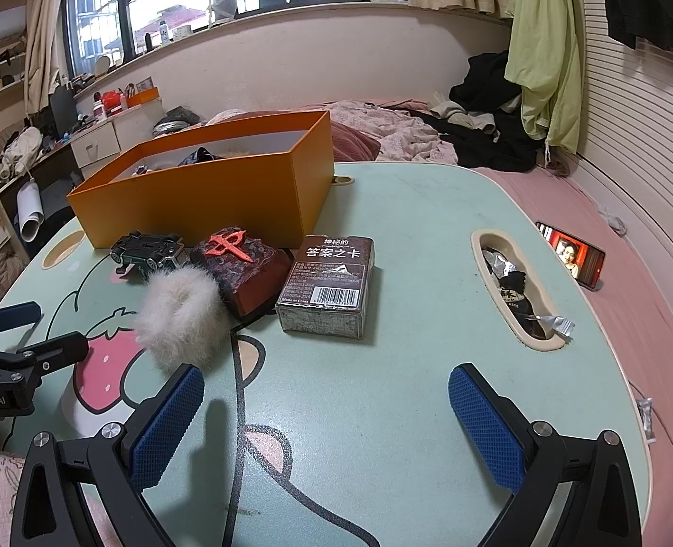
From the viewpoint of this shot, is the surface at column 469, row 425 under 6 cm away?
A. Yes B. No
B

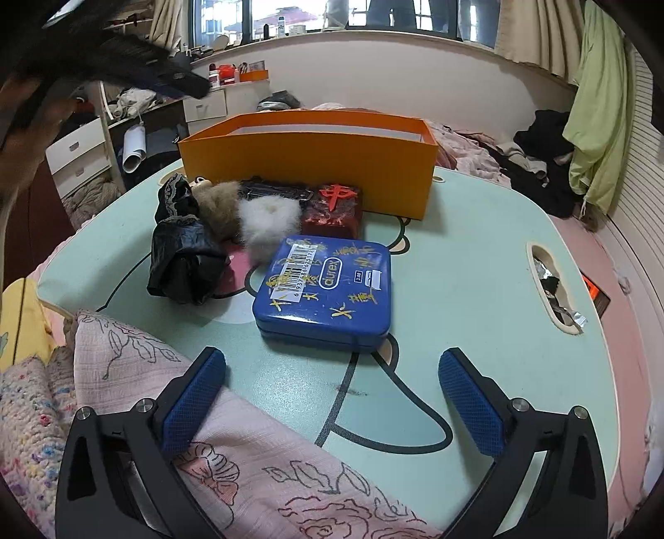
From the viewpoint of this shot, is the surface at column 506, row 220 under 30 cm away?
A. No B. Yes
B

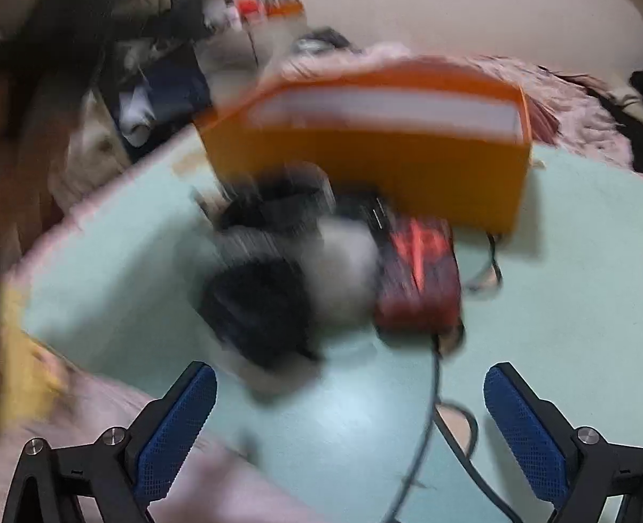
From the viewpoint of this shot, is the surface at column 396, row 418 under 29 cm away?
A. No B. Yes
B

